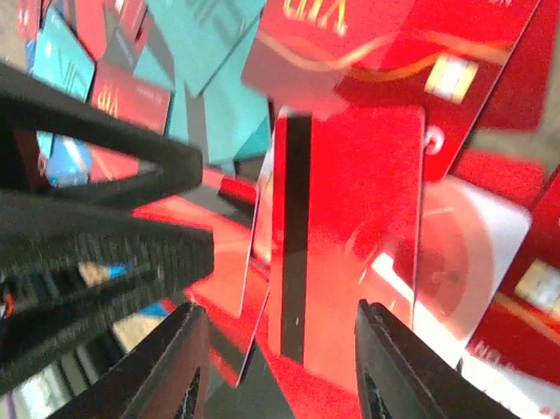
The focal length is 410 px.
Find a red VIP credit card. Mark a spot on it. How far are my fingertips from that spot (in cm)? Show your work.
Where the fingertips would meet: pixel (281, 327), depth ≈ 9.5 cm
Red VIP credit card: pixel (347, 169), depth ≈ 12.7 cm
Forward = object depth − fingertip depth = 12.7 − 9.5 = 3.2 cm
Right of the fingertips ≈ 2.1 cm
Down from the fingertips ≈ -3.7 cm
Distance = √(forward² + right² + down²) = √(3.2² + 2.1² + (-3.7)²) = 5.3 cm
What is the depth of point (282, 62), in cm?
14.4
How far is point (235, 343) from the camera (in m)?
0.164
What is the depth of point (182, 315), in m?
0.085
